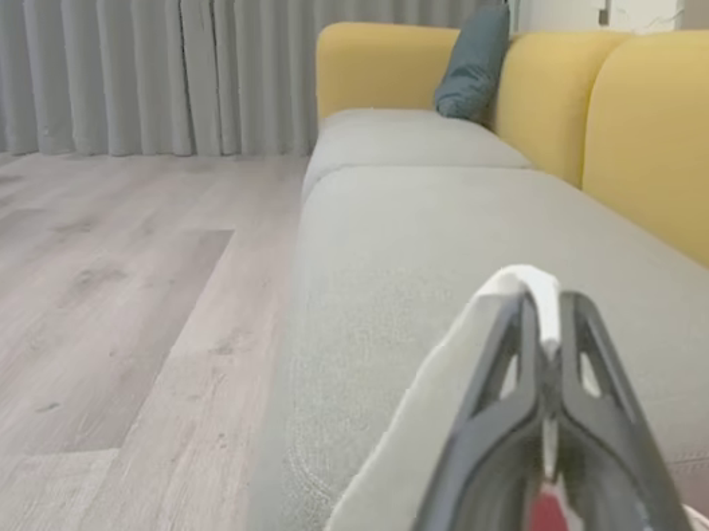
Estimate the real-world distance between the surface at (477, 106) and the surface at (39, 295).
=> ~4.5 ft
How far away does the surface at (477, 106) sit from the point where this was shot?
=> ~7.4 ft
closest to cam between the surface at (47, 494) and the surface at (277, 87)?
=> The surface at (47, 494)
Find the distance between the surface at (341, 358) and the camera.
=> ~2.0 ft
